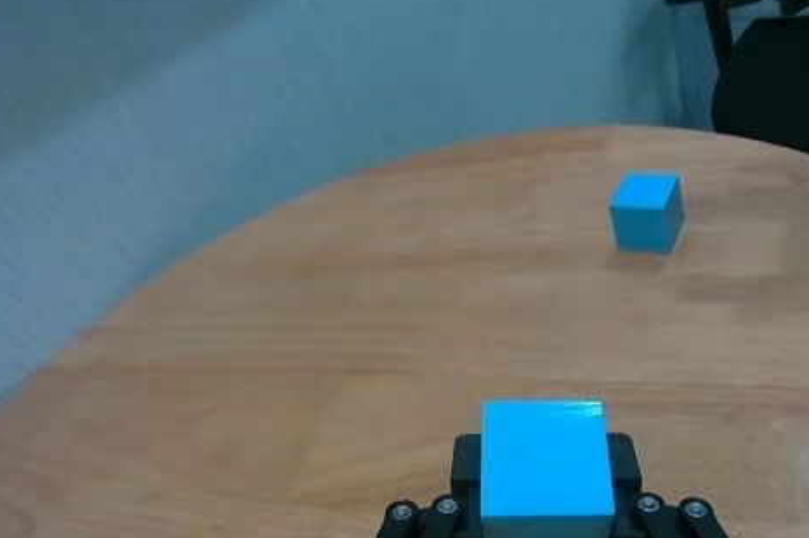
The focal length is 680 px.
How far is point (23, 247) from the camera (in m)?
0.432
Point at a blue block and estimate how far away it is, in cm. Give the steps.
Pixel: (545, 448)
Endpoints: (481, 481), (611, 481)
Span in pixels = 611 - 481 = 130 px
Real span ~ 2.8 cm
Distance = focal length * real span / span in pixels = 680 * 2.8 / 130 = 14.6 cm
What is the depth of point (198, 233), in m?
0.535
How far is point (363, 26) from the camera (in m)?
0.648
